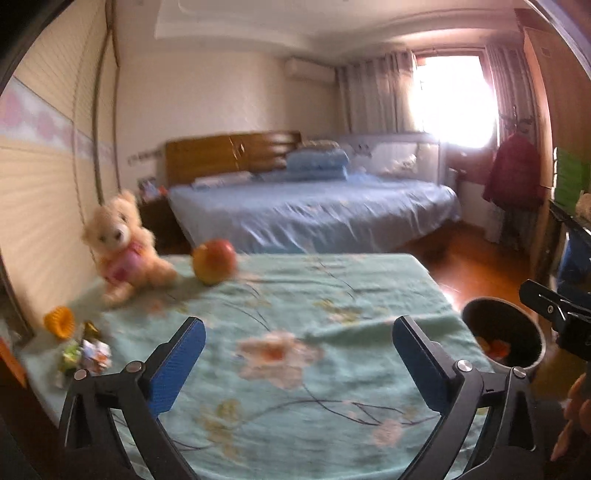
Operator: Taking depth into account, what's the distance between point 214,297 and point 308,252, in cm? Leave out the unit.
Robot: 33.3
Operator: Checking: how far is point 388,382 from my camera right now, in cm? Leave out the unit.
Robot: 20.9
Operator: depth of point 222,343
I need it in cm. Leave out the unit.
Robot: 28.1
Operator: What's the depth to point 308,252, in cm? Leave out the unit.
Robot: 65.0
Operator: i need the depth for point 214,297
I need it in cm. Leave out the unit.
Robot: 38.2
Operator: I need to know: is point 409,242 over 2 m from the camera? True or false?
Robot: False.
